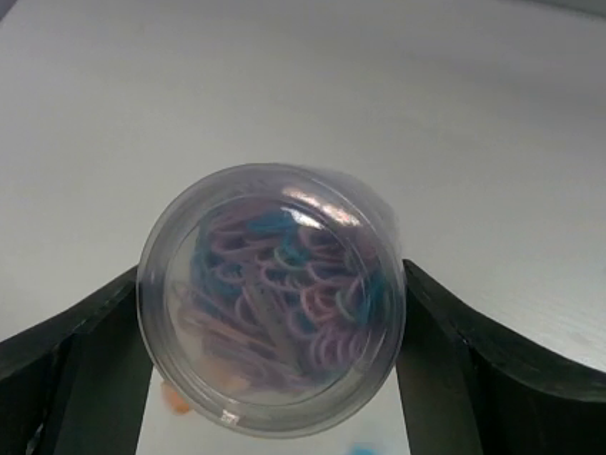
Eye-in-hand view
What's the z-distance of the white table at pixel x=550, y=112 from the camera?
0.410 metres from the camera.
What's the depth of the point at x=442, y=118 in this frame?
It's roughly 0.430 metres from the lens.
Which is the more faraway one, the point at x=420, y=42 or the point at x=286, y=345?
The point at x=420, y=42, I'd say.
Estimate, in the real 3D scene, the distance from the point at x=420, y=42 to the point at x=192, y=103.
I'd say 0.203 metres.
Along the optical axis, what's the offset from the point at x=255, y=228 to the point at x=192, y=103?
Depth difference is 0.374 metres.
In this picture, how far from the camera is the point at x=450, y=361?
Maybe 0.092 metres.
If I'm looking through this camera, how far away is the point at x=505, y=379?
0.075 metres.
